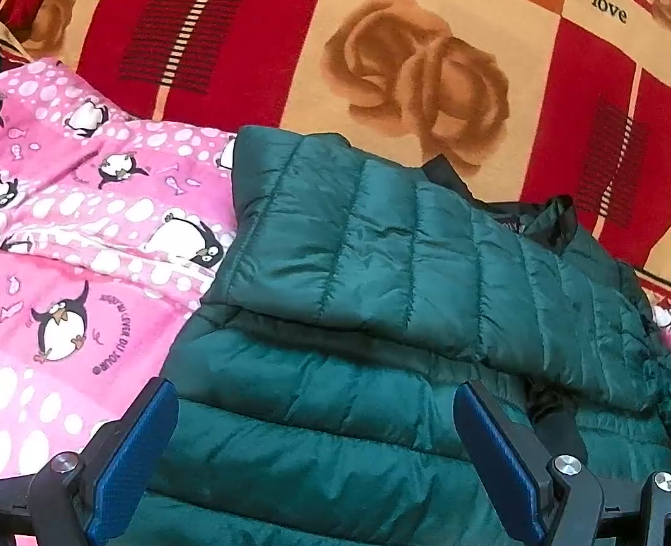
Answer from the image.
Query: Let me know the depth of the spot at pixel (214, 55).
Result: 35.0 cm
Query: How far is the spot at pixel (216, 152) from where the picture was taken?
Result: 33.1 cm
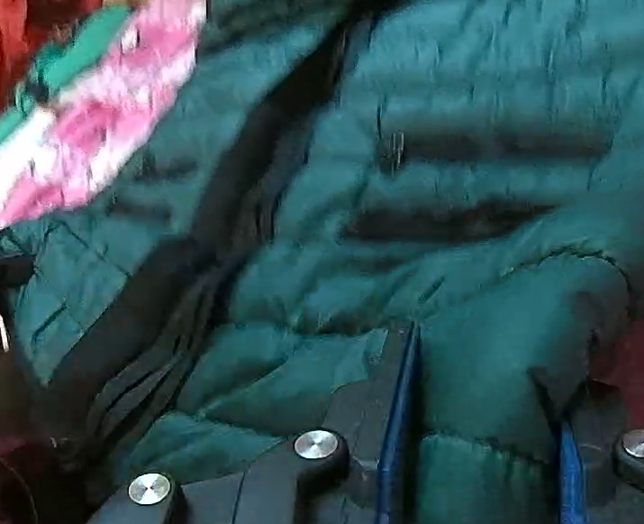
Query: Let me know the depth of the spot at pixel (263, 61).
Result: 39.6 cm
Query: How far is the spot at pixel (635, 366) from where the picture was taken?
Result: 16.1 cm
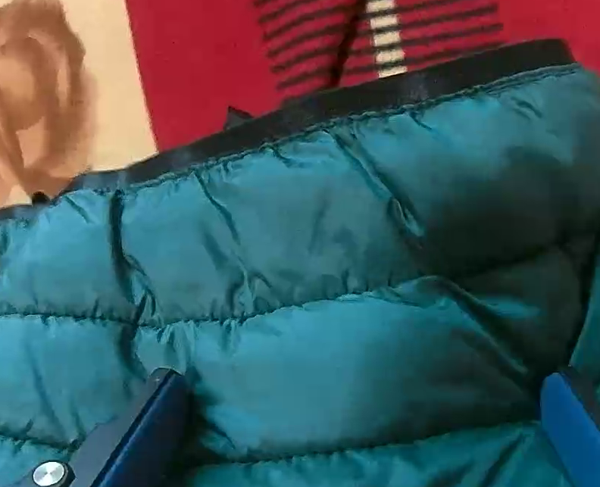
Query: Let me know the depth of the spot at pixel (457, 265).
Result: 9.9 cm
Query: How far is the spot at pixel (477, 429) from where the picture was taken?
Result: 9.9 cm
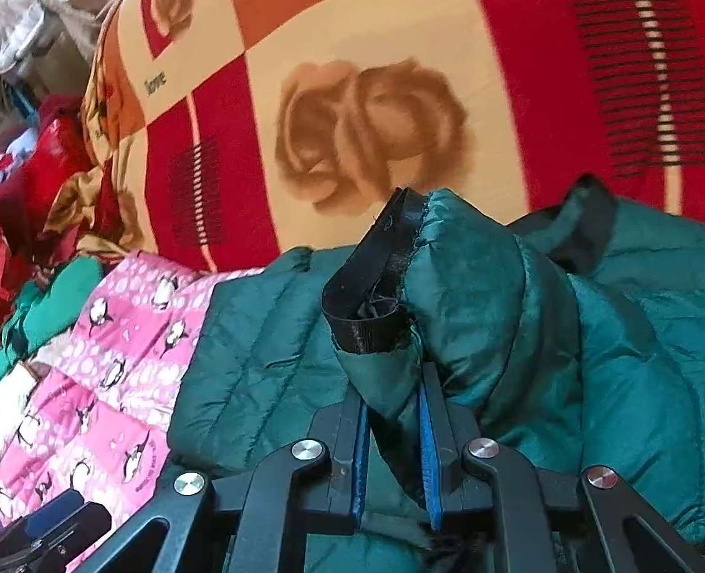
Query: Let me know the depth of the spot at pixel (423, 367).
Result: 10.0 cm
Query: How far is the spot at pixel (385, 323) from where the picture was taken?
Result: 9.0 cm
